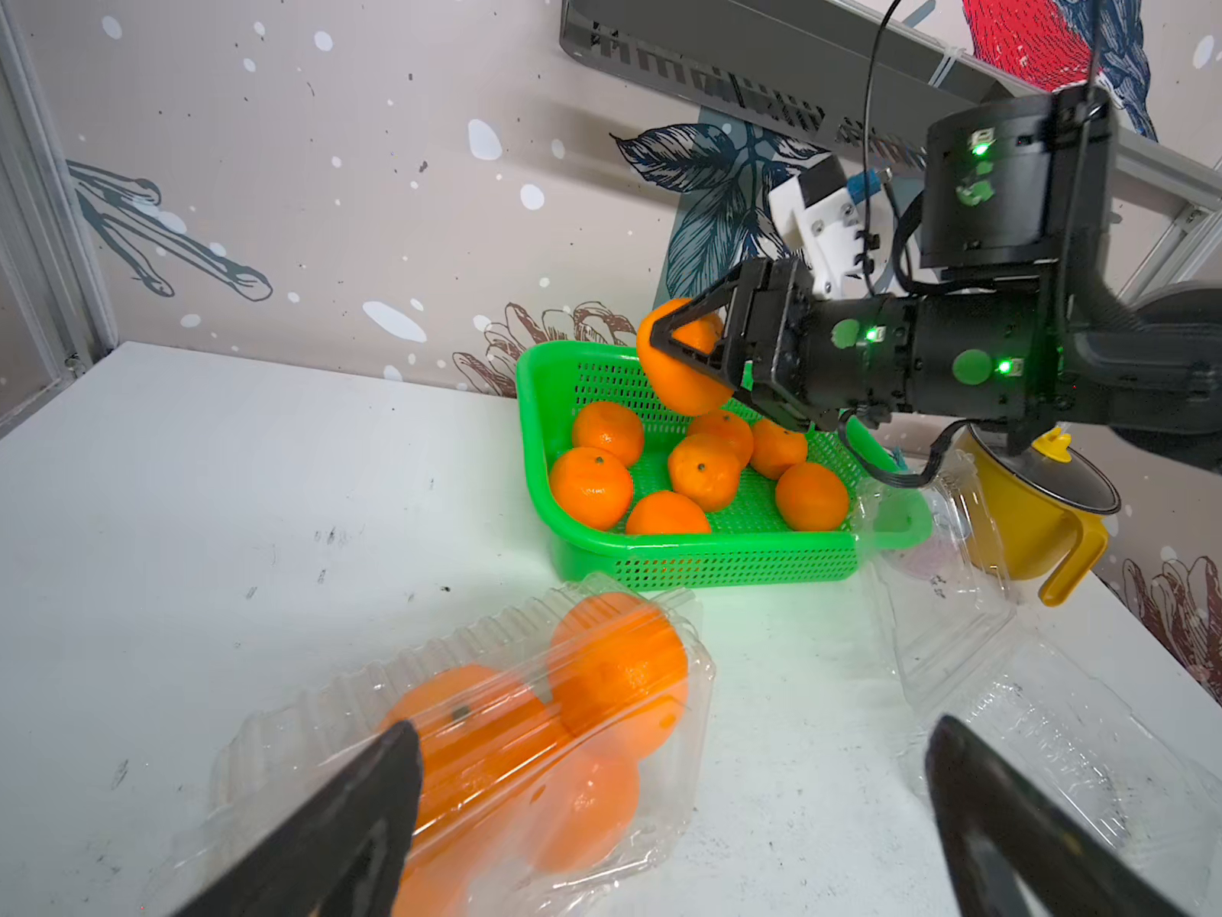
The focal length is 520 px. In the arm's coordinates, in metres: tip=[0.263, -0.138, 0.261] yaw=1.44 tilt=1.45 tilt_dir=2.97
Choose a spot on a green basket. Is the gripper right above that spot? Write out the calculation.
Green basket: at (699, 555)
Where the gripper would land: below the picture
Error right in the picture ~ 0.082 m
Error up in the picture ~ 0.242 m
Picture right, in the arm's axes = (cos(yaw), sin(yaw)) = (cos(1.44), sin(1.44)) = (0.130, 0.991)
Picture up, in the arm's axes = (-sin(yaw), cos(yaw)) = (-0.991, 0.130)
Move = error right * picture right + error up * picture up = 0.082 * (0.130, 0.991) + 0.242 * (-0.991, 0.130) = (-0.229, 0.113) m
Target = tip + move = (0.263, -0.138) + (-0.229, 0.113) = (0.034, -0.025) m
Length of the move = sqrt((-0.229)**2 + 0.113**2) = 0.255 m
Lined up (within 0.02 m)? 0.255 >= 0.02, so no
